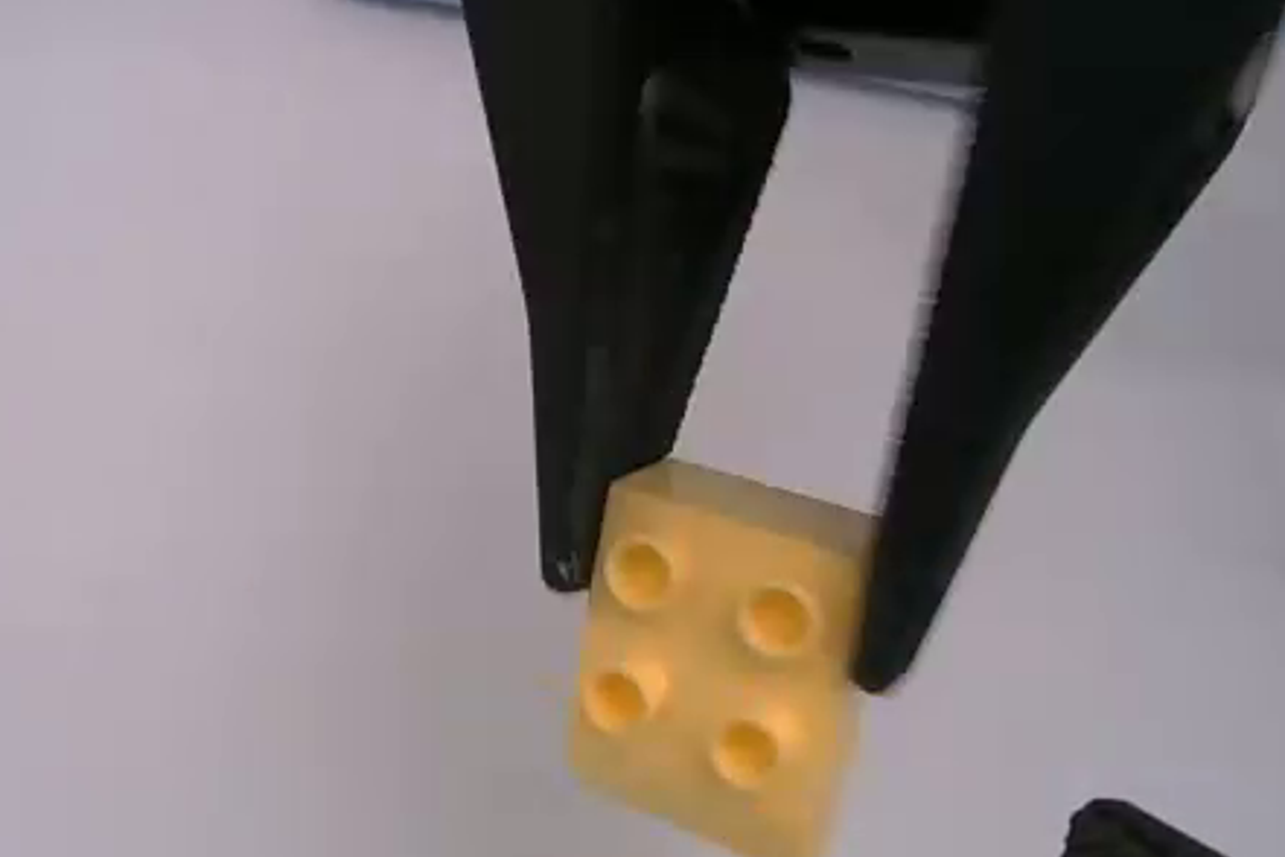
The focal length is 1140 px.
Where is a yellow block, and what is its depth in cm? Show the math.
Location: (724, 660)
Edges: (688, 831), (759, 485)
Size in the image = √((759 - 688)² + (831 - 485)²) = 353 px
Physical size ≈ 4.1 cm
Distance from the camera = focal length · physical size / size in the image = 1140 · 4.1 / 353 = 13.2 cm
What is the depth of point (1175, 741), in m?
0.35
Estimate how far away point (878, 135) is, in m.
0.47
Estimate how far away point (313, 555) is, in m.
0.36
